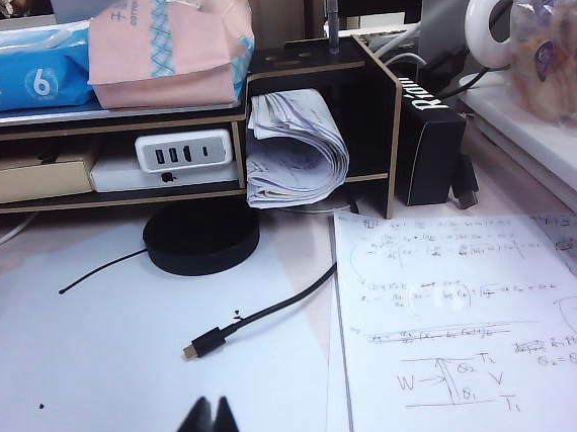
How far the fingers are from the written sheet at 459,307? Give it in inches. roughly 10in
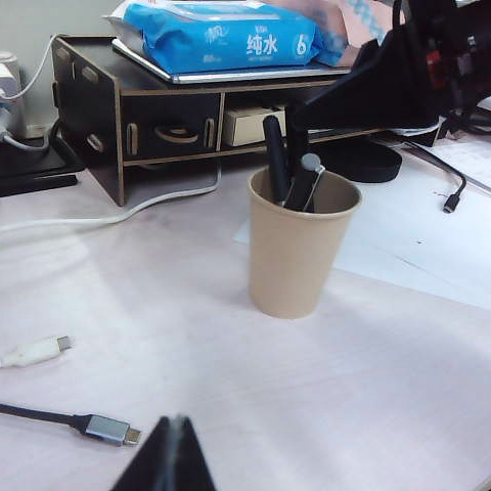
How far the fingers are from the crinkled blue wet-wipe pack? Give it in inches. roughly 15in
